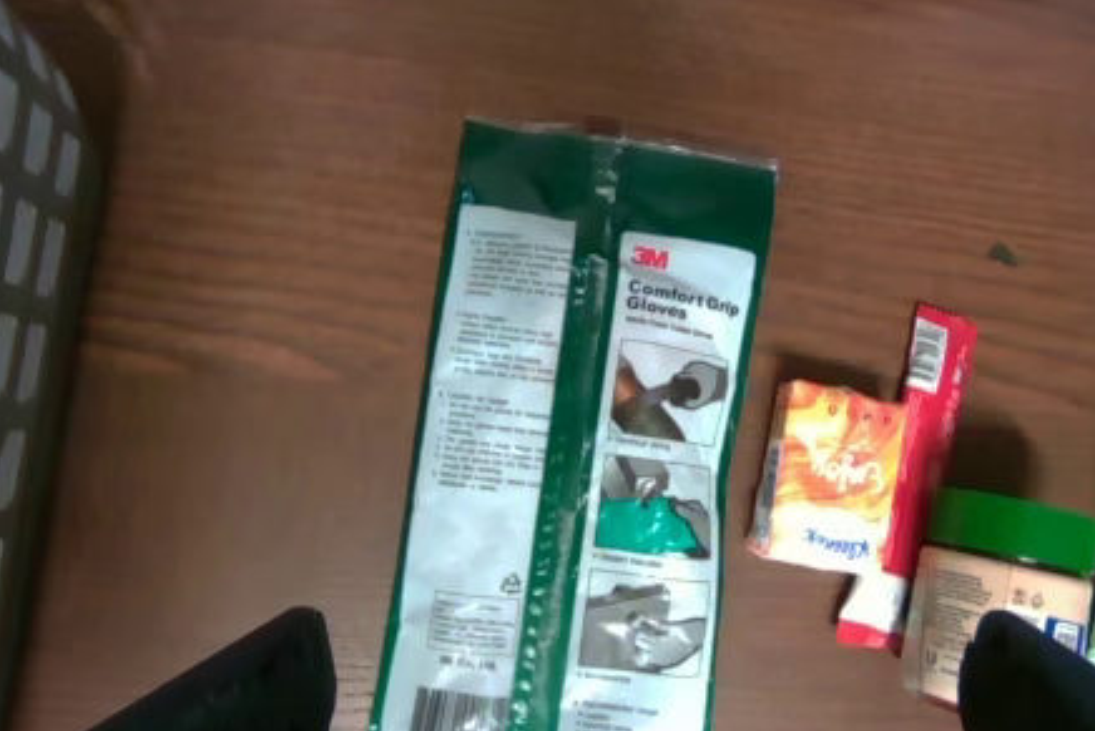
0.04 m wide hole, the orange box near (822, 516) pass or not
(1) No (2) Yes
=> 1
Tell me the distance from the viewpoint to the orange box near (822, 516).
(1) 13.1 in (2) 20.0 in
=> 1
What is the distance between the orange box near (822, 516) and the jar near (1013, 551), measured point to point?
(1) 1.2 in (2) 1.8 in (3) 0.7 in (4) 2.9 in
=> 4
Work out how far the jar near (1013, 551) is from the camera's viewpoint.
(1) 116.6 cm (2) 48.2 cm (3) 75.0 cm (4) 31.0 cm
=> 4
